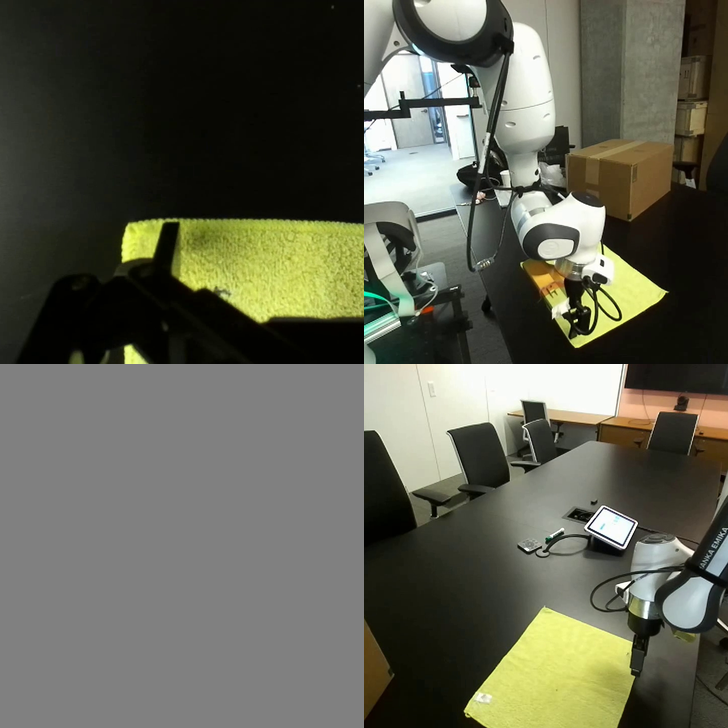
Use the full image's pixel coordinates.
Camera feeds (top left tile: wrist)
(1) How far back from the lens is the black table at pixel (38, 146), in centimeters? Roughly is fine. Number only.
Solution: 16
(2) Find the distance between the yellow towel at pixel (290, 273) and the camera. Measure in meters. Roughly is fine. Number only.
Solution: 0.18
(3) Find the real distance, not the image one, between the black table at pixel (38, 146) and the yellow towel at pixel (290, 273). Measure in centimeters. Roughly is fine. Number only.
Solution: 13
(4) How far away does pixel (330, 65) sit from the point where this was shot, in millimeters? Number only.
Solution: 160
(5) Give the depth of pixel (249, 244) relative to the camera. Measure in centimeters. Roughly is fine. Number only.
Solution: 17
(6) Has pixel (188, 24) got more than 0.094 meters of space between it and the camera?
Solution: yes
